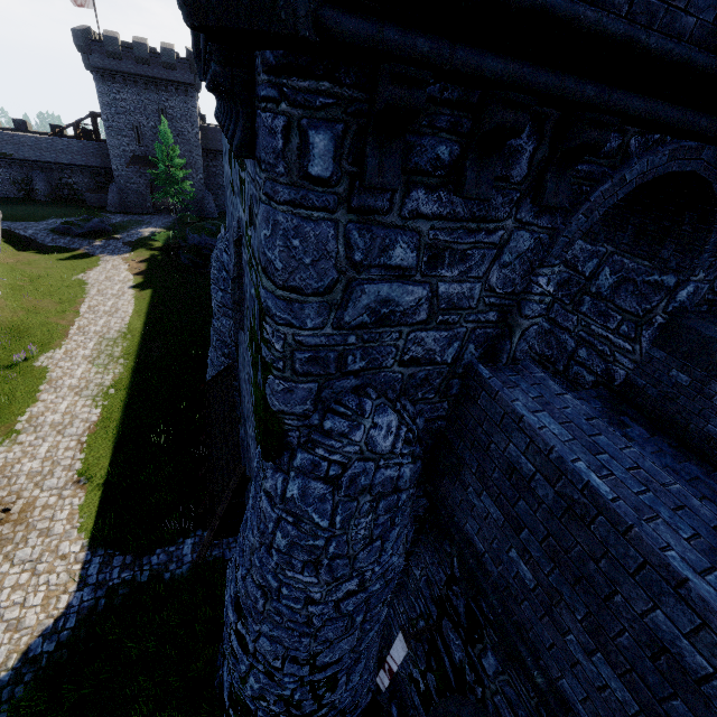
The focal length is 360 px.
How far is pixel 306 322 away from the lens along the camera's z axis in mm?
3812

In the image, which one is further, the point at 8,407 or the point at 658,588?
the point at 8,407

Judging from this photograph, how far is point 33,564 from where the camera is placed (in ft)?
37.5

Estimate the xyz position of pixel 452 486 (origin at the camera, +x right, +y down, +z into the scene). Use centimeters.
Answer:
(148, 203, 567)

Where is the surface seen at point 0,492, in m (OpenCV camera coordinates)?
(-13.10, 4.90, 13.12)

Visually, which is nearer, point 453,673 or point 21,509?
point 453,673

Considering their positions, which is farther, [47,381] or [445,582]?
[47,381]

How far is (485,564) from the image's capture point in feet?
16.5

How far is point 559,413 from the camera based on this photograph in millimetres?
4281

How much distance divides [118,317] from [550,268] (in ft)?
89.0

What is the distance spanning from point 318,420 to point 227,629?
239 inches

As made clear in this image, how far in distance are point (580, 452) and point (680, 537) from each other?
985 mm

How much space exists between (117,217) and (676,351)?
51.4 metres

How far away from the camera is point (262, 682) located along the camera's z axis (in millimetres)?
6715

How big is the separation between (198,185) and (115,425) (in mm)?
40082

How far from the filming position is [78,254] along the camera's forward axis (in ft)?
104

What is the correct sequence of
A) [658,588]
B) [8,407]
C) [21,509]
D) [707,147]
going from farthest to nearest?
1. [8,407]
2. [21,509]
3. [707,147]
4. [658,588]

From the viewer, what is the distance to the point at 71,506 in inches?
516

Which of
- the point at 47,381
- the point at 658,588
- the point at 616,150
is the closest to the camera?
the point at 658,588

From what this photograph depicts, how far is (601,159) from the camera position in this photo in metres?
3.90

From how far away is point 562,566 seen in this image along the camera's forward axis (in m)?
3.84

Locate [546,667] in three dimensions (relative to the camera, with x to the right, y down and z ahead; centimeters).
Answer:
(218, 358, 416)

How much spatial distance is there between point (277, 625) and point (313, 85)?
7542 mm
